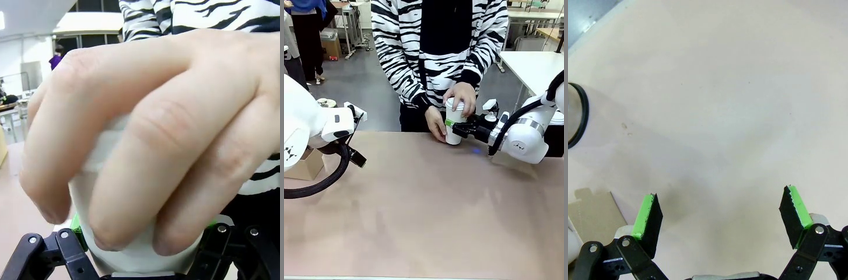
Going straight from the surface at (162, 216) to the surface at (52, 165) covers 4.1cm.
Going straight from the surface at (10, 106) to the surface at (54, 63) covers 237.2cm.
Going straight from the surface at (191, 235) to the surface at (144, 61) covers 6.0cm.
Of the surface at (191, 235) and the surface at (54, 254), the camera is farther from the surface at (54, 254).
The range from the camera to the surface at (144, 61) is 6.5cm.
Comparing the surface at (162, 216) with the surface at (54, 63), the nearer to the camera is the surface at (162, 216).
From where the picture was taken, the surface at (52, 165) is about 6.3cm away.
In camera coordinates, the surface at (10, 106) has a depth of 175.7cm.
